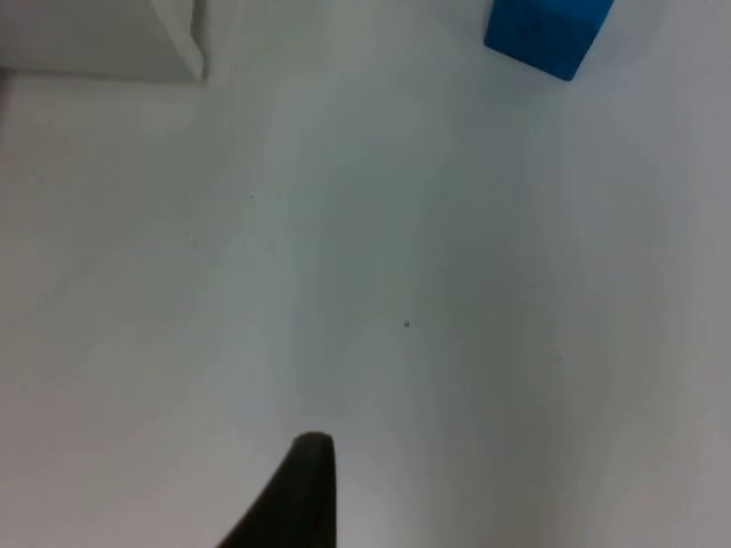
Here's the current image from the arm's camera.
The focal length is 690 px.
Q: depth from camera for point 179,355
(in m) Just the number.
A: 0.332
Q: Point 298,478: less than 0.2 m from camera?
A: Yes
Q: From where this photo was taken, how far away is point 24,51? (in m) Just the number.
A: 0.340
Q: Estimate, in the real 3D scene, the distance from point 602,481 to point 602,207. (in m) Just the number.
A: 0.129
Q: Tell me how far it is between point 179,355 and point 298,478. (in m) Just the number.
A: 0.248
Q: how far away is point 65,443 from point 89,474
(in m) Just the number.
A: 0.019
